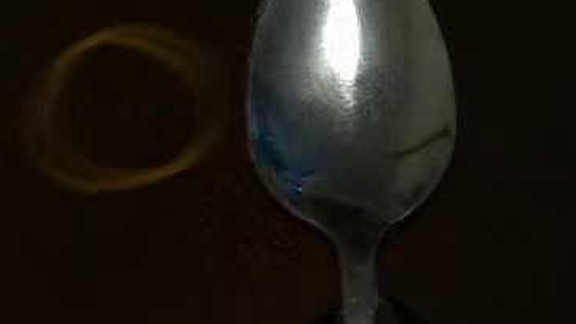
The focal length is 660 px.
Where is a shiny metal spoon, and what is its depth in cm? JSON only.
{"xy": [350, 67], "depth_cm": 11.3}
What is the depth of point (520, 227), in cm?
11.0
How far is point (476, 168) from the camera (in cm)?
11.3
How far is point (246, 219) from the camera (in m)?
0.115
